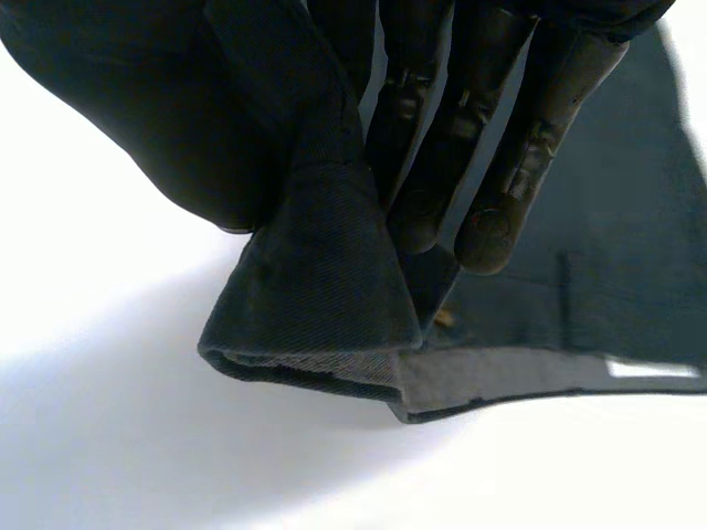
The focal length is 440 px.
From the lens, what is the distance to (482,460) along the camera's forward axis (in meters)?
0.224

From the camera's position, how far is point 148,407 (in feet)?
0.658

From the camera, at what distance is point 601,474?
23.4cm

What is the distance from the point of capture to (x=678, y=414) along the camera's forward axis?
0.260 metres

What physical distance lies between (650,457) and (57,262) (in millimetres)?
333

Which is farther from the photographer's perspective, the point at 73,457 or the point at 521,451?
the point at 521,451

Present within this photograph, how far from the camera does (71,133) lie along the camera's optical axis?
0.228 m

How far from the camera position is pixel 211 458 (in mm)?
200

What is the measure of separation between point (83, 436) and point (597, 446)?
0.261 m

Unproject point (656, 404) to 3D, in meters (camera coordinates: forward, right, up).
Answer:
(0.254, 0.181, -0.085)

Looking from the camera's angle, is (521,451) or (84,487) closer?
(84,487)

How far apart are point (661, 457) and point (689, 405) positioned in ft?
0.128

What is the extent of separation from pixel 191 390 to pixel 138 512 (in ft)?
0.179

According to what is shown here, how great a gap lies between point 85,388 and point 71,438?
0.072 ft

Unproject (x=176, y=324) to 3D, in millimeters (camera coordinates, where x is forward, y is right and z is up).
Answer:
(212, -85, -31)

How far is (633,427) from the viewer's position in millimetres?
249

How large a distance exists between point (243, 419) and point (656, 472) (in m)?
0.231

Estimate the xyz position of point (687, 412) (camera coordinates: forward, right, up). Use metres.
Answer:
(0.261, 0.205, -0.092)

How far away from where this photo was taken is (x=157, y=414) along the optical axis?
20.1cm

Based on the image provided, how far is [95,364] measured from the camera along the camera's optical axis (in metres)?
0.201
